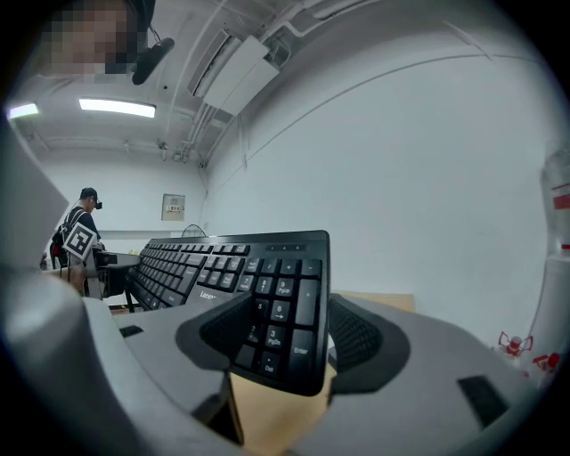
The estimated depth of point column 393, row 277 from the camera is 548 mm.
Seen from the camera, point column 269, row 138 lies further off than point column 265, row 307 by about 1123 mm.
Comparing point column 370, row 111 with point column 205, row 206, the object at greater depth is point column 205, row 206.
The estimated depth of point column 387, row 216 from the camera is 581 mm.
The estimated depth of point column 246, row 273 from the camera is 119 mm.
